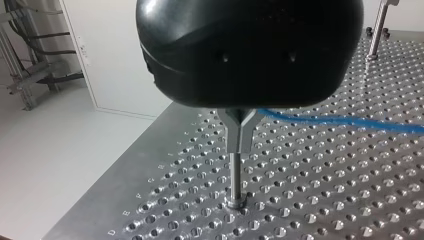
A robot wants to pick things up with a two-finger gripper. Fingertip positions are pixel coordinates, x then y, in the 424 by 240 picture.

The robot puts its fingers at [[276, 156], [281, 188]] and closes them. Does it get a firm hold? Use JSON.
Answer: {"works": false, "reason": "misses"}

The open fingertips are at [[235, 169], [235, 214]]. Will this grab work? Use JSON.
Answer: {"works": true}

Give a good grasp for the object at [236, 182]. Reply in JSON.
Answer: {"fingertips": [[216, 179], [255, 203]]}

